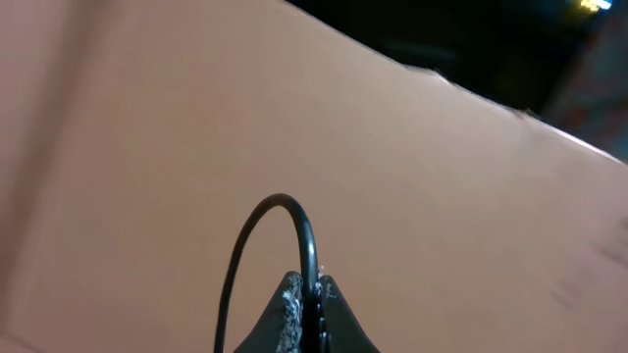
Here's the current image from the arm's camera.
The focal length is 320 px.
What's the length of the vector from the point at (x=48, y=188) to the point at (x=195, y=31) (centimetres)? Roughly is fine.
38 cm.
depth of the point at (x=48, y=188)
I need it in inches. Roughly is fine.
22 in.
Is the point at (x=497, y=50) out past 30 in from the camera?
Yes.
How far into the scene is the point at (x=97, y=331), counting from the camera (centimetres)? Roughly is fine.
60 cm.
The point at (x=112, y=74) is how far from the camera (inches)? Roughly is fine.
20 in.
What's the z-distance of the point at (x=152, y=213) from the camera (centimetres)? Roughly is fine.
55 cm.
